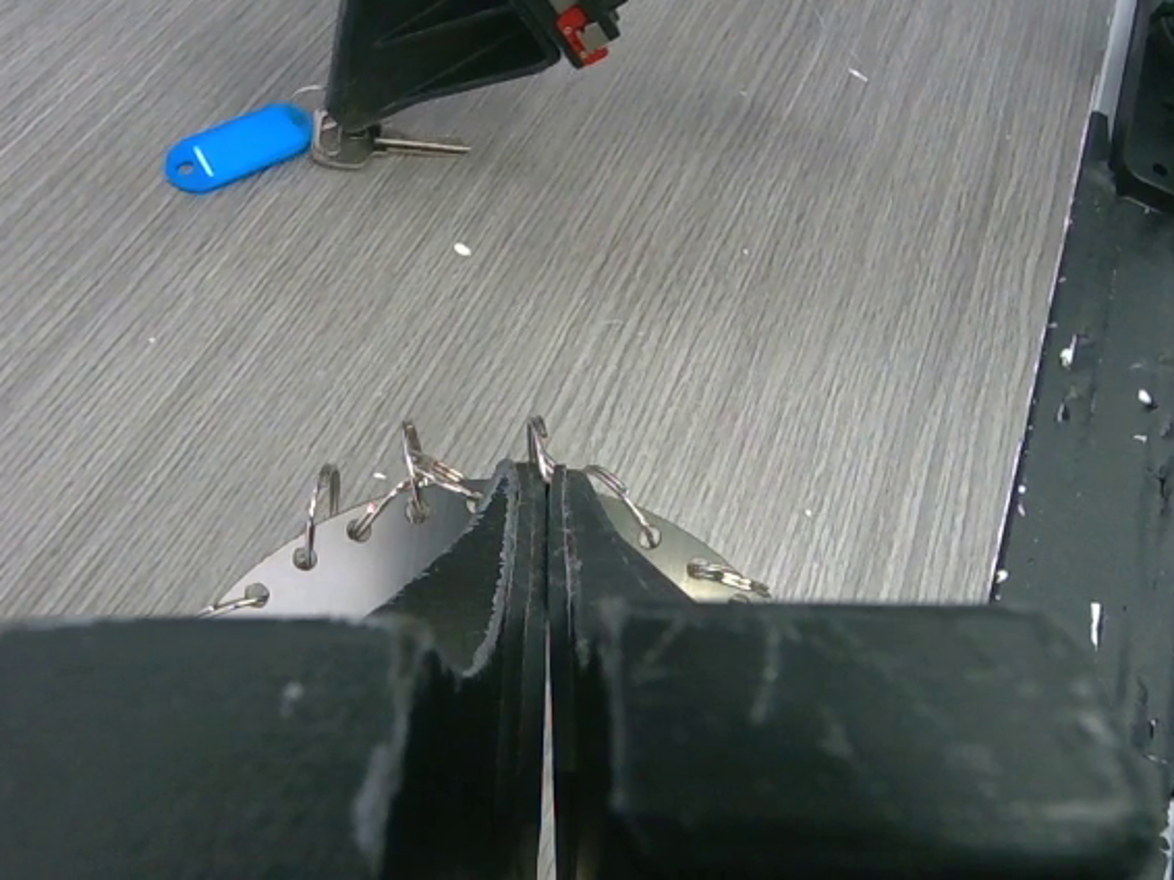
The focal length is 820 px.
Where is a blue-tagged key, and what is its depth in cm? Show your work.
Pixel: (274, 133)
Endpoints: (166, 177), (309, 120)
Apparent span = sqrt((309 - 166)^2 + (177 - 120)^2) = 154 px
Physical span ≈ 4.9 cm
Distance = focal length * physical span / apparent span = 820 * 4.9 / 154 = 26.1 cm
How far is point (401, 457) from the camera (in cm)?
22.9
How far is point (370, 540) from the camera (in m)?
0.157
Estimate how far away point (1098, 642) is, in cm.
23.4
